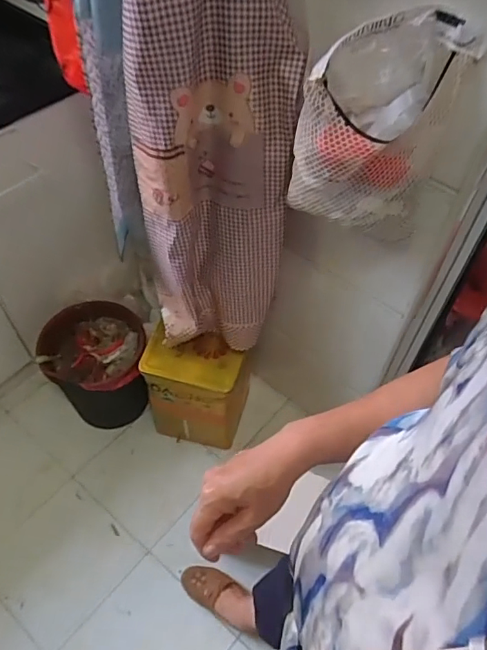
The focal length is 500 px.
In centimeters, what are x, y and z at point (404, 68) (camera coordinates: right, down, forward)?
(20.9, -33.0, 65.0)

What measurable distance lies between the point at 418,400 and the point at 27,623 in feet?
3.777

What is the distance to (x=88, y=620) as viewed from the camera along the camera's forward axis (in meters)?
1.159

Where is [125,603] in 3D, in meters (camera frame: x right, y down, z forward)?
(-0.277, 0.656, 1.175)

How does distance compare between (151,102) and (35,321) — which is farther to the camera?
(35,321)

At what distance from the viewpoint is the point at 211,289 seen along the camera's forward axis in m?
1.077

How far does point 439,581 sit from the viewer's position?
0.255 m

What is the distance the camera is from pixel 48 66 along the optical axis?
1.351 m

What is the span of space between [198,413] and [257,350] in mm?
225

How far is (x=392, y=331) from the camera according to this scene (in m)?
1.062

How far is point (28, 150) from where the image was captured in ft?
3.694

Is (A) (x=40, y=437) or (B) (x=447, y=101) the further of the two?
(A) (x=40, y=437)

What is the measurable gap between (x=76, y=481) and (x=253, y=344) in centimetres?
63.5

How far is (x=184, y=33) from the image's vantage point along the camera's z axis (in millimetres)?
727

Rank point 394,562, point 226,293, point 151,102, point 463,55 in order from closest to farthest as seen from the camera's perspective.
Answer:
point 394,562
point 463,55
point 151,102
point 226,293

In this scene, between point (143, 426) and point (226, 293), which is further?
point (143, 426)

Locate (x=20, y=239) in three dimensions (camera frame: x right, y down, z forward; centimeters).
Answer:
(-51.6, -19.7, 120.1)

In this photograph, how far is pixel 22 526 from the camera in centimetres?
129.7

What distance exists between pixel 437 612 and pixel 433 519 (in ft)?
0.150

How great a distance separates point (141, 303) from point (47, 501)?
58.8 centimetres

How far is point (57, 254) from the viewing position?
1.274 m

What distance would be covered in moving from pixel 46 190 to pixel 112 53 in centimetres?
45.3

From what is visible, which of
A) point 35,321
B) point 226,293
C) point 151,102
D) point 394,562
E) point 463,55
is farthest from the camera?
point 35,321
